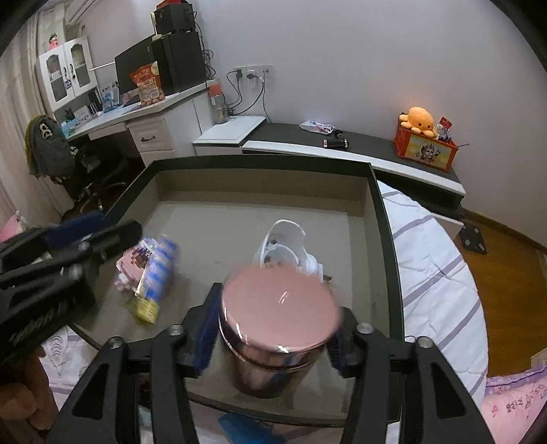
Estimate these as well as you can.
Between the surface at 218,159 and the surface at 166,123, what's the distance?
approx 88.2 cm
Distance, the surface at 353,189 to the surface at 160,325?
I get 24.3 cm.
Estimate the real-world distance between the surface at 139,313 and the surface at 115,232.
They're about 10.5 cm apart.
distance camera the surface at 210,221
Roughly 24.3 cm from the viewpoint.
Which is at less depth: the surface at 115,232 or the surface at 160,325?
The surface at 115,232 is closer to the camera.
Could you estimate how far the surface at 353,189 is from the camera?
Close to 23.2 cm.
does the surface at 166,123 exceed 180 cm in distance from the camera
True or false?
false
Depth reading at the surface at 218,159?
It's roughly 24.6 cm from the lens.
